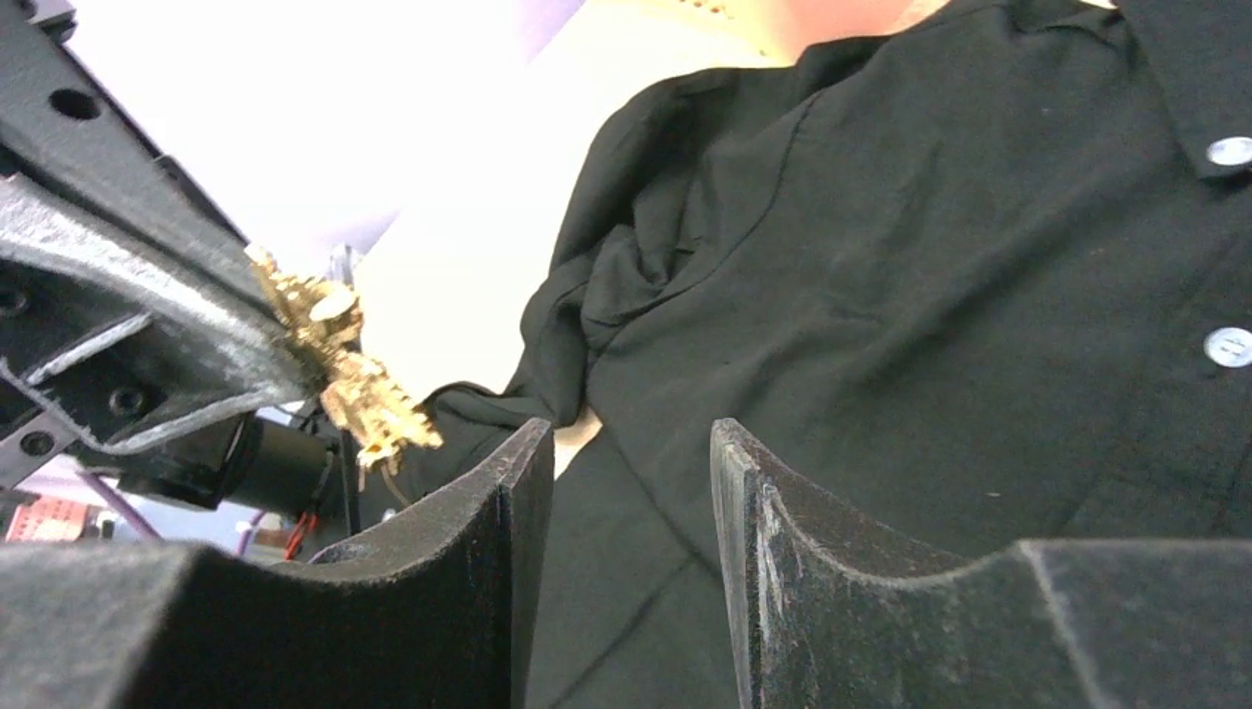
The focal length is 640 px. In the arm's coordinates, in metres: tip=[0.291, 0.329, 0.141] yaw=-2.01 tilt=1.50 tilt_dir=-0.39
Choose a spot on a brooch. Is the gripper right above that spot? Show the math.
Brooch: pixel (349, 368)
Going straight down, the gripper lands at: (838, 556)
Offset right in the image ≈ -0.008 m
Offset up in the image ≈ -0.013 m (measured parallel to the ground, though from here the point appears above the landing spot)
Image right, in the arm's axes = (cos(yaw), sin(yaw)) = (cos(-2.01), sin(-2.01)) = (-0.425, -0.905)
Image up, in the arm's axes = (-sin(yaw), cos(yaw)) = (0.905, -0.425)
Move = offset right · image right + offset up · image up = -0.008 · (-0.425, -0.905) + (-0.013) · (0.905, -0.425) = (-0.008, 0.013) m
Goal = tip + move = (0.291, 0.329) + (-0.008, 0.013) = (0.283, 0.342) m
Distance to move = √((-0.008)² + 0.013²) = 0.015 m
Lined up (within 0.02 m)? 0.015 < 0.02, so yes
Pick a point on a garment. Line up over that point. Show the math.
Garment: pixel (917, 265)
Going straight down, the gripper lands at: (838, 556)
Offset right in the image ≈ 0.056 m
Offset up in the image ≈ 0.107 m
Image right, in the arm's axes = (cos(yaw), sin(yaw)) = (cos(-2.01), sin(-2.01)) = (-0.425, -0.905)
Image up, in the arm's axes = (-sin(yaw), cos(yaw)) = (0.905, -0.425)
Move = offset right · image right + offset up · image up = 0.056 · (-0.425, -0.905) + 0.107 · (0.905, -0.425) = (0.073, -0.096) m
Goal = tip + move = (0.291, 0.329) + (0.073, -0.096) = (0.364, 0.233) m
Distance to move = √(0.073² + (-0.096)²) = 0.121 m
Lined up before the move (within 0.02 m)? 0.121 ≥ 0.02, so no
